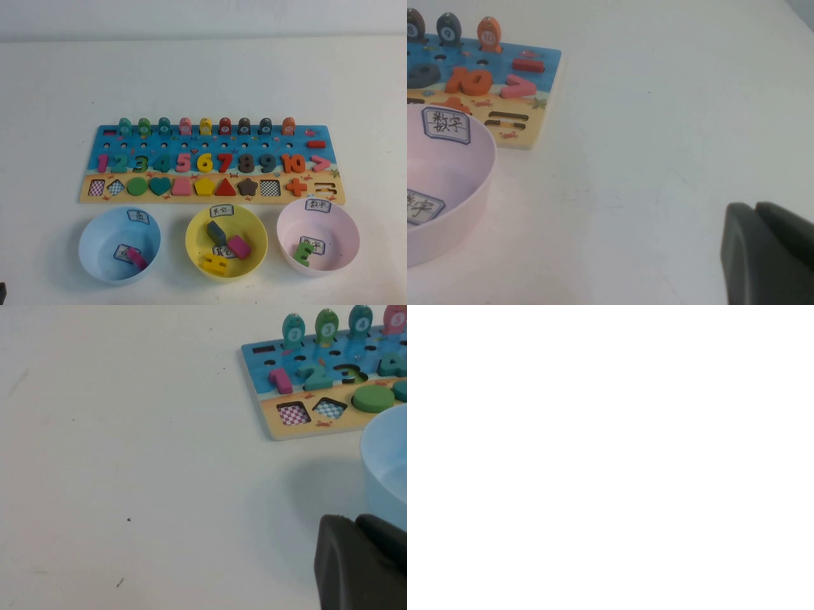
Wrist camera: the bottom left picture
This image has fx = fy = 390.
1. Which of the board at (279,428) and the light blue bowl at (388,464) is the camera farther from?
the board
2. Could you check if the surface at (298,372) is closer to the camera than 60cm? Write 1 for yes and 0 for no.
1
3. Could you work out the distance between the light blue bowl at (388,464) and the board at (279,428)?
Just about 0.092m.
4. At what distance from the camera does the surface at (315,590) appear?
Its depth is about 0.232m.
